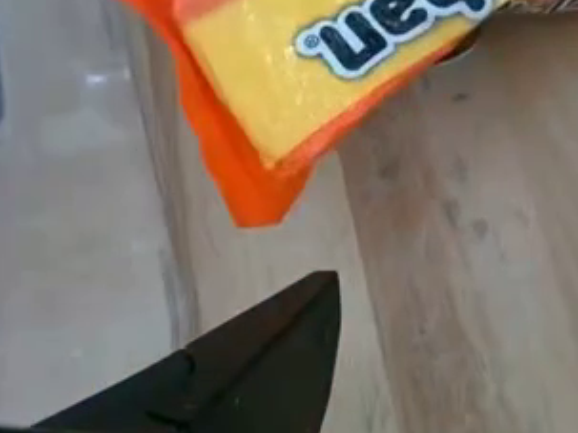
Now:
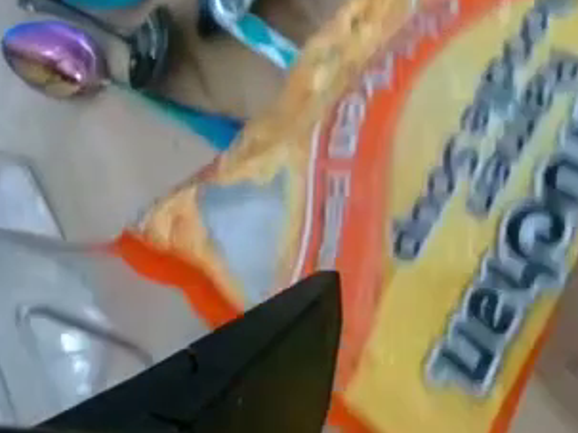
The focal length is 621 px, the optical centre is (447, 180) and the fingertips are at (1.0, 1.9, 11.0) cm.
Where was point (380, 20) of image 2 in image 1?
out of view
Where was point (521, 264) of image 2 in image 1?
out of view
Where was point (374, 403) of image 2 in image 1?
[221, 45]
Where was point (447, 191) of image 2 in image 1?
out of view
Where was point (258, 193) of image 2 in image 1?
out of view
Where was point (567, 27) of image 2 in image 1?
out of view
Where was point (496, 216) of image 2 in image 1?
out of view
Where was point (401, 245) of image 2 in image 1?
out of view
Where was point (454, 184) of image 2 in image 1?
out of view
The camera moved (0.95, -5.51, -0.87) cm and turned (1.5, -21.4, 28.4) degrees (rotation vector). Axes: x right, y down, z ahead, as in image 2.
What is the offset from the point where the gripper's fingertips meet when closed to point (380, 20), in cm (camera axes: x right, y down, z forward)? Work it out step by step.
Match in image 1: out of view, so can't triangulate
Estimated depth ≈ 16.0 cm
Right of the camera = (x - centre x) · depth / focal length = (380 - 447) · 16.0 / 621 = -1.7 cm
Down from the camera = (y - centre y) · depth / focal length = (20 - 180) · 16.0 / 621 = -4.1 cm
From the fingertips = (right, down, depth) - fingertips = (-1.7, -4.1, 16.0) - (1.0, 1.9, 11.0) = (-2.7, -6.0, 5.0) cm
Is that point where the fingertips would close? no
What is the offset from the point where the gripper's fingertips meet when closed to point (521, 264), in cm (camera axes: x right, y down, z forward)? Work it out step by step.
Match in image 1: out of view, so can't triangulate
Estimated depth ≈ 12.1 cm
Right of the camera = (x - centre x) · depth / focal length = (521 - 447) · 12.1 / 621 = 1.4 cm
Down from the camera = (y - centre y) · depth / focal length = (264 - 180) · 12.1 / 621 = 1.6 cm
From the fingertips = (right, down, depth) - fingertips = (1.4, 1.6, 12.1) - (1.0, 1.9, 11.0) = (0.4, -0.3, 1.1) cm
Is that point where the fingertips would close? maybe
